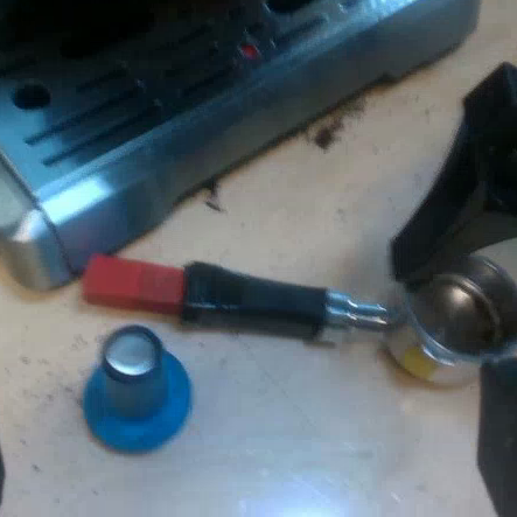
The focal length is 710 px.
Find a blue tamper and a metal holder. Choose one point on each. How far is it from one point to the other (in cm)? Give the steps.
Blue tamper: at (137, 386), depth ~ 27.7 cm
Metal holder: at (302, 307), depth ~ 33.8 cm
Gap in the image plane ~ 7.7 cm
Depth gap = 33.8 - 27.7 = 6.1 cm
Total distance = sqrt(gap in the image plane**2 + depth gap**2) = sqrt(7.7**2 + 6.1**2) = 9.8 cm
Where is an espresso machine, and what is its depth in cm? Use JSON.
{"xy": [186, 97], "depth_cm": 35.8}
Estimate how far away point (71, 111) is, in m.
0.348
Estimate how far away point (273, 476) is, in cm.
32.4
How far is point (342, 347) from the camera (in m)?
0.357
